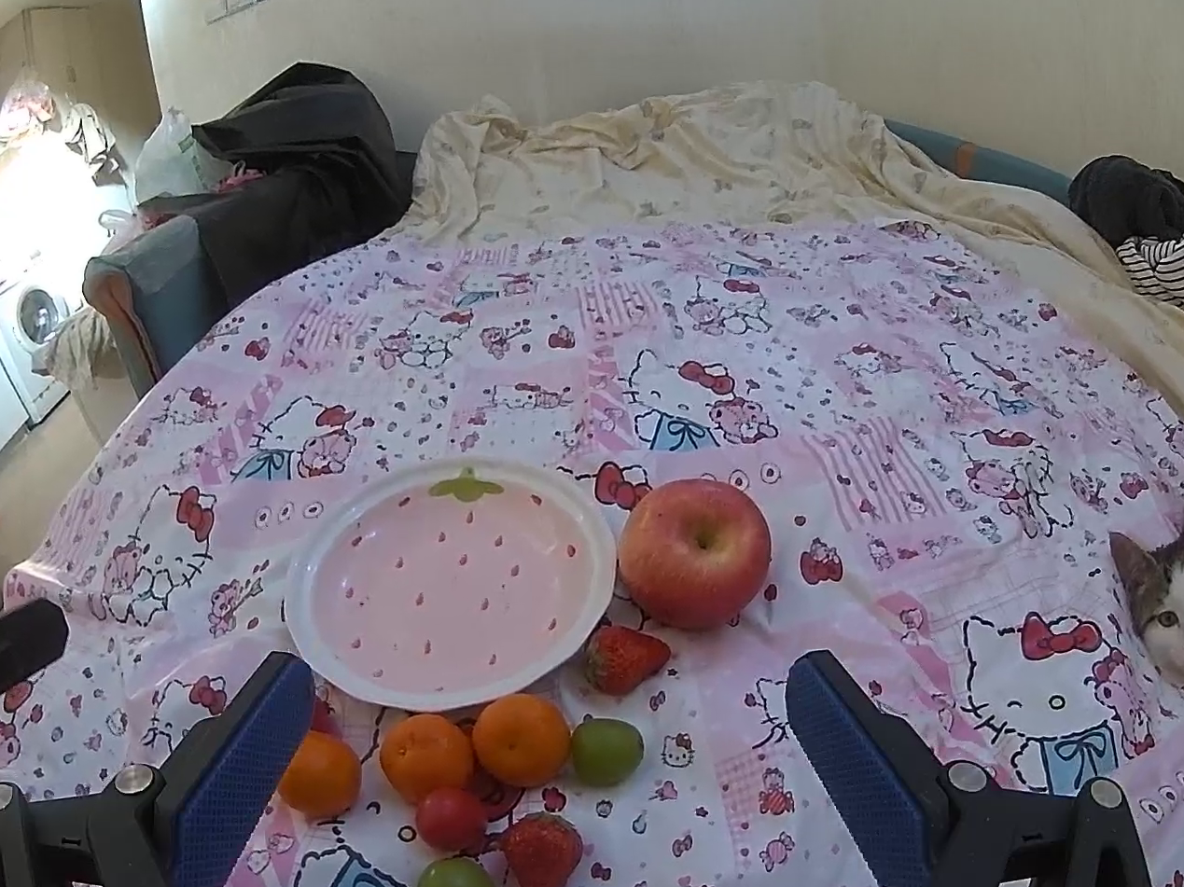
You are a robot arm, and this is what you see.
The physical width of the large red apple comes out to 78 mm.
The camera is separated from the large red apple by 287 mm.
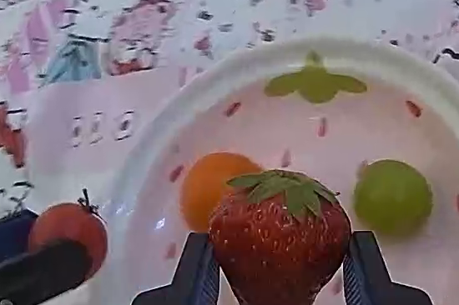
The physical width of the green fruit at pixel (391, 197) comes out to 32 mm.
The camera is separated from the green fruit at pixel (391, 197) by 196 mm.
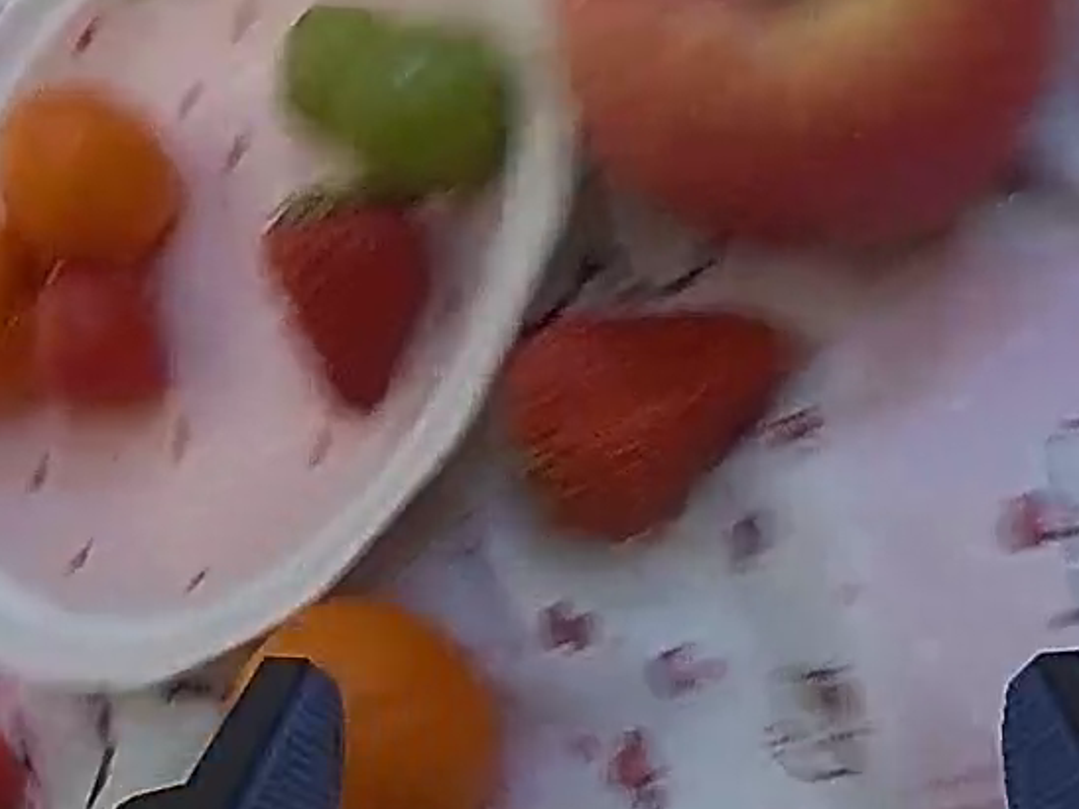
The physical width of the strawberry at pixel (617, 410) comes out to 37 mm.
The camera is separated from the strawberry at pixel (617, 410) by 177 mm.
